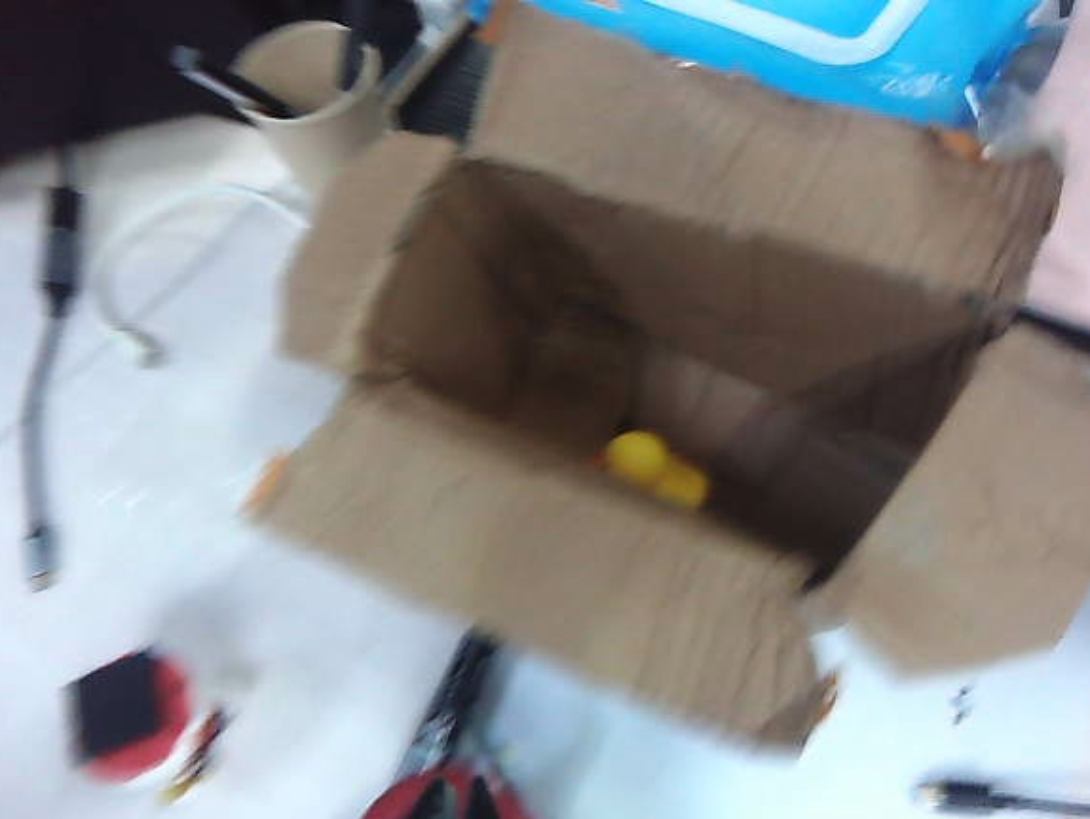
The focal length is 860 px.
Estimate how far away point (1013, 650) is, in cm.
23.7
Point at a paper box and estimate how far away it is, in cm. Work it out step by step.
Location: (705, 257)
Opposite edges: (625, 688), (796, 101)
Apparent size = √((796 - 625)² + (688 - 101)²) = 611 px
Physical size ≈ 19.9 cm
Depth = focal length × physical size / apparent size = 860 × 19.9 / 611 = 28.0 cm
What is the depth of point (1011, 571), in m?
0.239
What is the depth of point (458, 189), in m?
0.330
